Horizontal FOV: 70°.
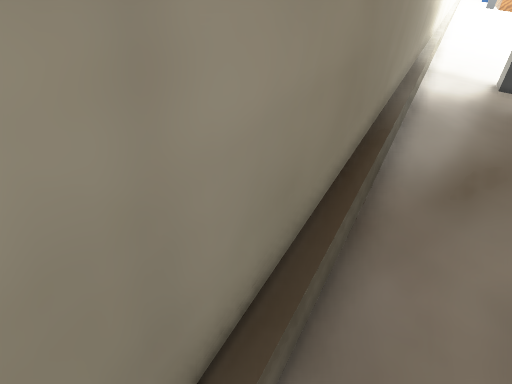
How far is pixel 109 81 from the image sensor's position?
8.5 centimetres

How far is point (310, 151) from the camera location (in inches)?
10.90

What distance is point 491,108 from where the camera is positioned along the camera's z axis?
38.62 inches

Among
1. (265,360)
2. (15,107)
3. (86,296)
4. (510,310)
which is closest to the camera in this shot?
(15,107)

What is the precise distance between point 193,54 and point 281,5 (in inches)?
2.50

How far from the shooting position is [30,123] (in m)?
0.071

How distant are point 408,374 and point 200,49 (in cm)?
32.0

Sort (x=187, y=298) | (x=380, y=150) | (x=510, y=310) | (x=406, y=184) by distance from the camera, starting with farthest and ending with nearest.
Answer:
(x=406, y=184) > (x=380, y=150) > (x=510, y=310) > (x=187, y=298)

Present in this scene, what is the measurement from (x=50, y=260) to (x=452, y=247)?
486 mm

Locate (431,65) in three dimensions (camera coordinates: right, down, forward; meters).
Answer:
(0.653, -0.471, 1.366)

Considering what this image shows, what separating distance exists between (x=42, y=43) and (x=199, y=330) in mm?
155

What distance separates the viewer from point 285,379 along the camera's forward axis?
301 mm

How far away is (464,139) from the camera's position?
0.777m

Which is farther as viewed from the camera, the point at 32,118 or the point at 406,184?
the point at 406,184

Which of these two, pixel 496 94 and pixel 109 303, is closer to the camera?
pixel 109 303

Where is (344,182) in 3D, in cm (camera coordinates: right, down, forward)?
(10.1, -1.1, 41.9)

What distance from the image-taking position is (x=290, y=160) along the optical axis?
0.778ft

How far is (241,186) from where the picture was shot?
0.580 ft

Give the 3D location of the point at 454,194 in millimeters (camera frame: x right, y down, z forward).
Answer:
(313, 4, 579)

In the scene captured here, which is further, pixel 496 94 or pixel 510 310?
pixel 496 94

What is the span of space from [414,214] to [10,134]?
52.9 cm

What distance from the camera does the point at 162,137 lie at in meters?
0.109

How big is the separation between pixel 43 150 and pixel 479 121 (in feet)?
3.309
